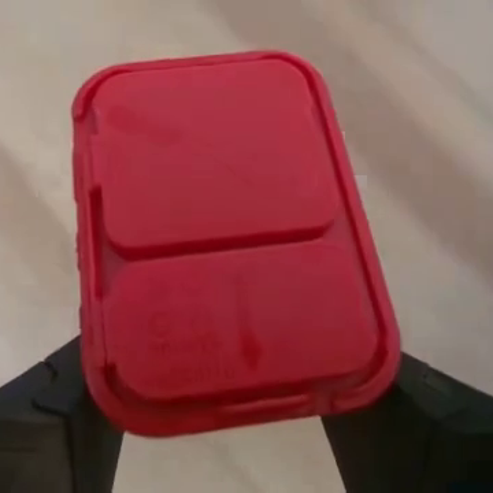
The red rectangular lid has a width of 48 millimetres.
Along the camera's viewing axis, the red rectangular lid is 71 millimetres out.
